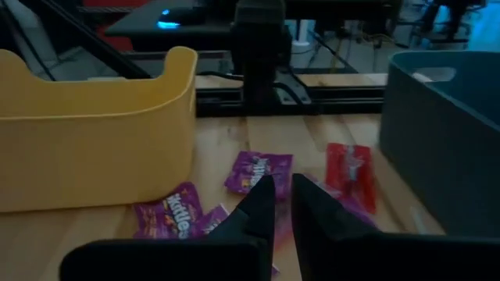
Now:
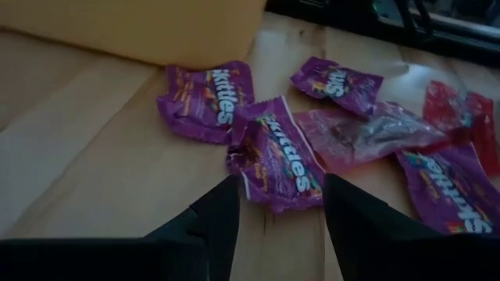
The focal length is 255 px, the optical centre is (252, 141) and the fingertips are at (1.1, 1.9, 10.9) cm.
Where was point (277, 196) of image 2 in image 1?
out of view
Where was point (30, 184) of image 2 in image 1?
out of view
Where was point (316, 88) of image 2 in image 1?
[245, 185]
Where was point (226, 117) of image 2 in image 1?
[184, 234]
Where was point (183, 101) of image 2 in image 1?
[151, 234]
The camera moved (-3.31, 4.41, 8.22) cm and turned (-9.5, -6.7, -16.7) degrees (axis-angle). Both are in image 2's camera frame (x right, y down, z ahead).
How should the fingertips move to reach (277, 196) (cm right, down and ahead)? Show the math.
Same point in image 1: out of view, so can't triangulate
Estimated depth ≈ 12.0 cm
Right of the camera = (x - centre x) · depth / focal length = (277 - 252) · 12.0 / 255 = 1.2 cm
Down from the camera = (y - centre y) · depth / focal length = (196 - 141) · 12.0 / 255 = 2.6 cm
From the fingertips = (right, down, depth) - fingertips = (1.2, 2.6, 12.0) - (1.1, 1.9, 10.9) = (0.1, 0.7, 1.1) cm
Would the fingertips close on that exact spot? maybe
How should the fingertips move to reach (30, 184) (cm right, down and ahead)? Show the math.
Same point in image 1: out of view, so can't triangulate
Estimated depth ≈ 12.1 cm
Right of the camera ≈ -10.7 cm
Down from the camera ≈ 2.1 cm
From the fingertips = (right, down, depth) - fingertips = (-10.7, 2.1, 12.1) - (1.1, 1.9, 10.9) = (-11.8, 0.2, 1.2) cm
Would the fingertips close on that exact spot? no
